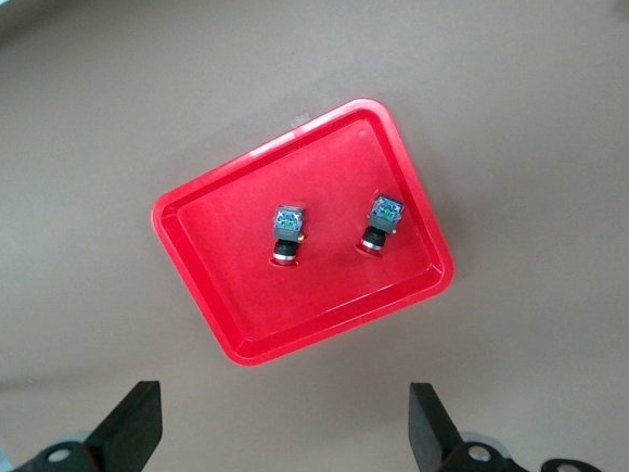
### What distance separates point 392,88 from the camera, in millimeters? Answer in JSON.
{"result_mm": 505}

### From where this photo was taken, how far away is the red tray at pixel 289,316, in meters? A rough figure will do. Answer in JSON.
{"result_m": 0.59}

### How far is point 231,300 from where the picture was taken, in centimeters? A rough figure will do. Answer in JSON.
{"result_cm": 59}

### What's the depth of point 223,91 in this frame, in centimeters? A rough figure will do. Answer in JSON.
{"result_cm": 52}

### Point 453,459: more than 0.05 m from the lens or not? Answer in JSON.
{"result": true}

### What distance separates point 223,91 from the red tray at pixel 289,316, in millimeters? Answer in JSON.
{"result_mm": 311}

